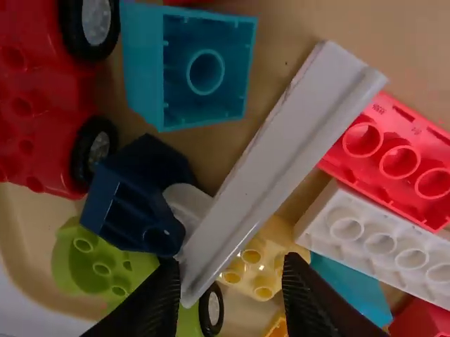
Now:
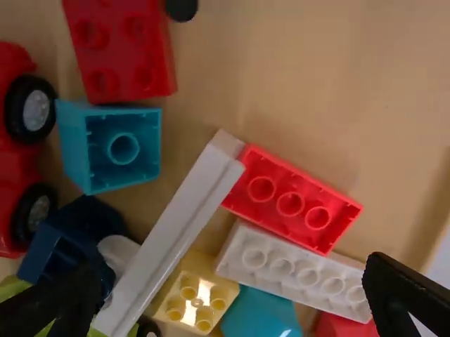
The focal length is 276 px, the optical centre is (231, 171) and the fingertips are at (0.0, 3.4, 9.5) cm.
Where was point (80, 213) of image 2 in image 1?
[143, 156]
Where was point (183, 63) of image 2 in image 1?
out of view
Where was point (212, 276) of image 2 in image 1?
[290, 244]
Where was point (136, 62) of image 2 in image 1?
out of view
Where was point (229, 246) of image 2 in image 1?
[320, 212]
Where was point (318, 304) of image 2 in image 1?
[414, 290]
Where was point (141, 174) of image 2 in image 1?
[222, 111]
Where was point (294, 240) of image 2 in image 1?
[397, 210]
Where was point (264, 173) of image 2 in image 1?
[370, 119]
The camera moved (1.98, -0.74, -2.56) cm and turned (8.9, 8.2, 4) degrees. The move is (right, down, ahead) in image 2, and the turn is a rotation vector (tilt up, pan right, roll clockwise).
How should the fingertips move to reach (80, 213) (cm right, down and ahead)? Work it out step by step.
Same point in image 1: (143, 156)
Lens distortion: small
With the camera's turn undone = (143, 156) rotated by (-8.9, -8.2, -4) degrees = (97, 207)
Parallax in x = 97 - 80 = 17 px
Pixels from centre = 97 - 231 = -134 px
Depth = (focal length · move right - pixels from centre · move ahead) / parallax = (276 · 1.98 - (-134) · (-2.56)) / 17 = (546.48 - 343.04) / 17 = 203.44 / 17 = 12.0 cm
Right of the camera = (x - centre x) · depth / focal length = (80 - 231) · 12.0 / 276 = -6.6 cm
Down from the camera = (y - centre y) · depth / focal length = (213 - 171) · 12.0 / 276 = 1.8 cm
From the fingertips = (right, down, depth) - fingertips = (-6.6, 1.8, 12.0) - (0.0, 3.4, 9.5) = (-6.6, -1.6, 2.5) cm
If I closed now, would that point be between the fingertips? no
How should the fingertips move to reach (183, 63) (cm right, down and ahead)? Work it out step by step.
Same point in image 1: out of view, so can't triangulate
Depth ≈ 11.8 cm
Right of the camera = (x - centre x) · depth / focal length = (183 - 231) · 11.8 / 276 = -2.1 cm
Down from the camera = (y - centre y) · depth / focal length = (63 - 171) · 11.8 / 276 = -4.6 cm
From the fingertips = (right, down, depth) - fingertips = (-2.1, -4.6, 11.8) - (0.0, 3.4, 9.5) = (-2.1, -8.0, 2.3) cm
If I closed now, would that point be between the fingertips? no
